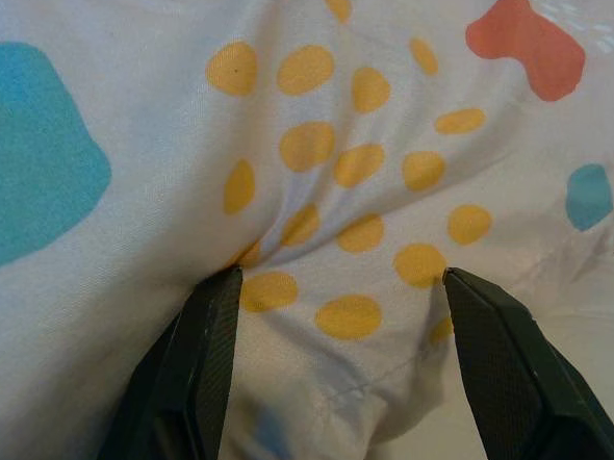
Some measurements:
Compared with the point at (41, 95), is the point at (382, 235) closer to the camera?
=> no
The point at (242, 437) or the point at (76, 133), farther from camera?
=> the point at (242, 437)
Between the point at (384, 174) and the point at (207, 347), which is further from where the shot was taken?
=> the point at (384, 174)
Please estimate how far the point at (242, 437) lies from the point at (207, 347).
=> 1.6 in
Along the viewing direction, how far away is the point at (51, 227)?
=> 2.7 in
